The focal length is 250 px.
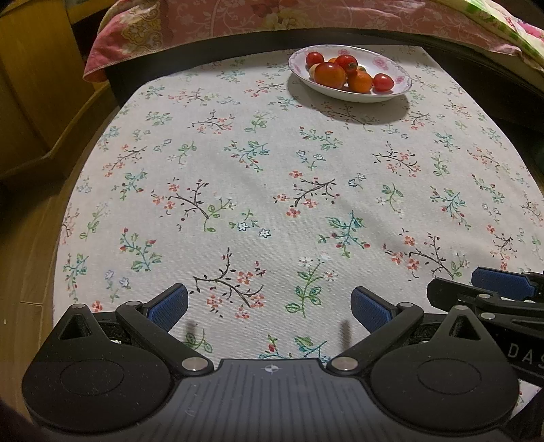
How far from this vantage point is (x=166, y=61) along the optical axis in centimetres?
36.1

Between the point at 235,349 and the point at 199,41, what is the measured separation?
0.458 meters

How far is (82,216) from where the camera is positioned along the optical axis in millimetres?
221

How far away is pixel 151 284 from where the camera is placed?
0.182 metres

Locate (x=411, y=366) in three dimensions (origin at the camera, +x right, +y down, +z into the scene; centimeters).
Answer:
(3.5, 3.5, 5.1)

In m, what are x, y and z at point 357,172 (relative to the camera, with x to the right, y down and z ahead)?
(0.083, -0.054, 0.236)

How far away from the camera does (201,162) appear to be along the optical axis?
249 millimetres

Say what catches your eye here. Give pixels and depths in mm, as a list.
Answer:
- pink quilt [237, 20]: 325 mm
- floral tablecloth [272, 190]: 226 mm

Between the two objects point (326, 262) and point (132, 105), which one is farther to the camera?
point (132, 105)

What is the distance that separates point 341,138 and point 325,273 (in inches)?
6.25

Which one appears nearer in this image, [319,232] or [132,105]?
[319,232]

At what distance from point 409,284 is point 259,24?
0.439m

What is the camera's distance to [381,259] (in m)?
0.190

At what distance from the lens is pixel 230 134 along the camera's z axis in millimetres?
272

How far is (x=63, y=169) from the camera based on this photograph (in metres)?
0.584

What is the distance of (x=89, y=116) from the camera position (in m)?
0.669

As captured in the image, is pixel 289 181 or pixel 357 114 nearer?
pixel 289 181

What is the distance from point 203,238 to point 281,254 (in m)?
0.064
